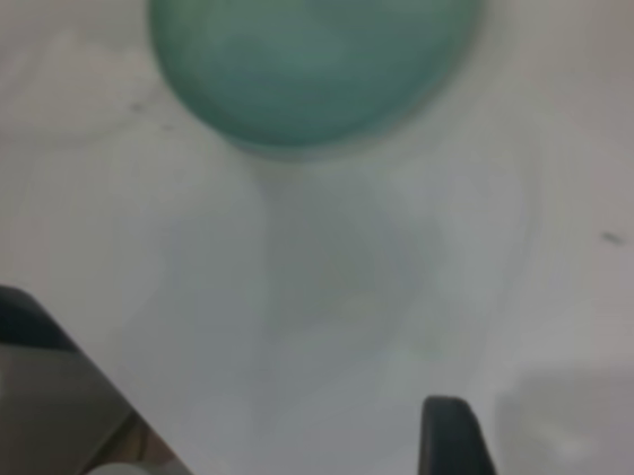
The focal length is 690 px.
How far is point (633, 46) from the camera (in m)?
0.359
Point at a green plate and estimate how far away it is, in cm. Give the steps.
Pixel: (276, 72)
Edge pixels: (164, 73), (444, 73)
Apparent span = 444 - 164 = 280 px
True span ~ 17.0 cm
Distance = focal length * true span / apparent span = 690 * 17.0 / 280 = 41.9 cm
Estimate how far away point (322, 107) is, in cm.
40.3
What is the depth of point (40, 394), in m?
1.038
